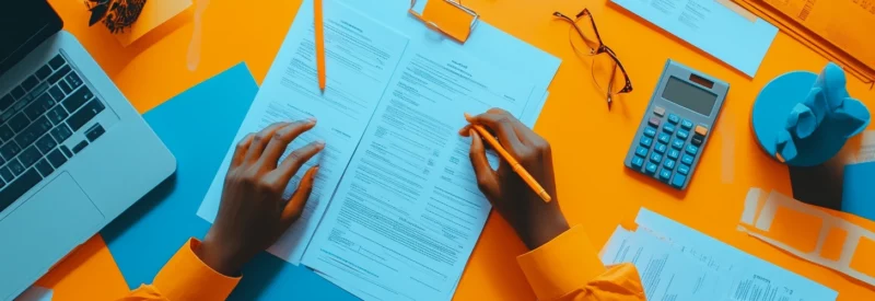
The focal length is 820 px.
Question: I'd like to know the width of the pen near column 511, row 161.
Answer: Approx. 1.0 centimetres

Question: 19 centimetres of clearance, enough for the calculator?
Answer: Yes

Question: For this image, determine the depth of the eyeglasses.
Answer: Approx. 105.5 centimetres

Question: How long is the calculator at its longest point?
Answer: Approx. 14.5 centimetres

Question: What does the eyeglasses measure lengthwise?
Answer: Approx. 13.0 centimetres

Question: What's the real length of the pen near column 511, row 161, longest dimension?
Answer: Approx. 14.5 centimetres

